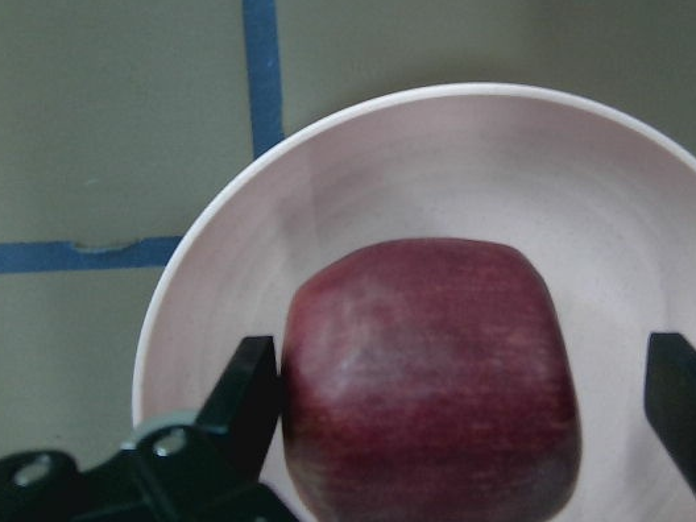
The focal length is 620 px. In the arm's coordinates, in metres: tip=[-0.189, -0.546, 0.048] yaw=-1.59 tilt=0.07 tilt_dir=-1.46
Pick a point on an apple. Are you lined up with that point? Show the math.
Apple: pixel (433, 406)
Spot straight below the gripper: (459, 352)
Gap right in the picture ≈ -0.009 m
Gap up in the picture ≈ 0.005 m (measured parallel to the ground, though from here the point appears below the landing spot)
Picture right, in the arm's axes = (cos(yaw), sin(yaw)) = (cos(-1.59), sin(-1.59)) = (-0.019, -1.000)
Picture up, in the arm's axes = (-sin(yaw), cos(yaw)) = (1.000, -0.019)
Move = gap right * picture right + gap up * picture up = -0.009 * (-0.019, -1.000) + 0.005 * (1.000, -0.019) = (0.005, 0.009) m
Target = tip + move = (-0.189, -0.546) + (0.005, 0.009) = (-0.184, -0.537) m
Distance to move = sqrt(0.005^2 + 0.009^2) = 0.010 m
Lined up (within 0.02 m)? 0.010 < 0.02, so yes
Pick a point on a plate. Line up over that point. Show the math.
Plate: pixel (639, 244)
Spot straight below the gripper: (459, 352)
Gap right in the picture ≈ 0.061 m
Gap up in the picture ≈ 0.018 m
Picture right, in the arm's axes = (cos(yaw), sin(yaw)) = (cos(-1.59), sin(-1.59)) = (-0.019, -1.000)
Picture up, in the arm's axes = (-sin(yaw), cos(yaw)) = (1.000, -0.019)
Move = gap right * picture right + gap up * picture up = 0.061 * (-0.019, -1.000) + 0.018 * (1.000, -0.019) = (0.017, -0.061) m
Target = tip + move = (-0.189, -0.546) + (0.017, -0.061) = (-0.172, -0.607) m
Distance to move = sqrt(0.017^2 + (-0.061)^2) = 0.063 m
Lined up to begin with (within 0.02 m)? 0.063 >= 0.02, so no
